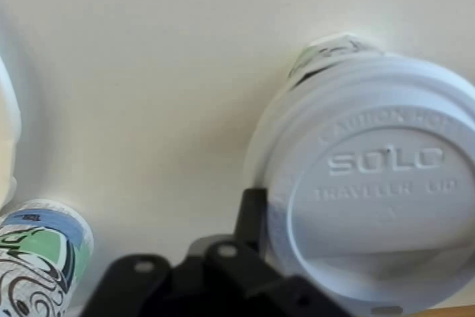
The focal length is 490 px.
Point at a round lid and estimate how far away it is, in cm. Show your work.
Location: (381, 163)
Endpoints: (351, 62), (421, 309)
Size in pixels = sqrt((421 - 351)^2 + (309 - 62)^2) = 257 px
True size: about 8.5 cm
Depth = focal length * true size / size in pixels = 490 * 8.5 / 257 = 16.2 cm
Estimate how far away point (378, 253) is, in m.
0.164
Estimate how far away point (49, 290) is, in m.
0.264
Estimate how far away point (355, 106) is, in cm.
14.3
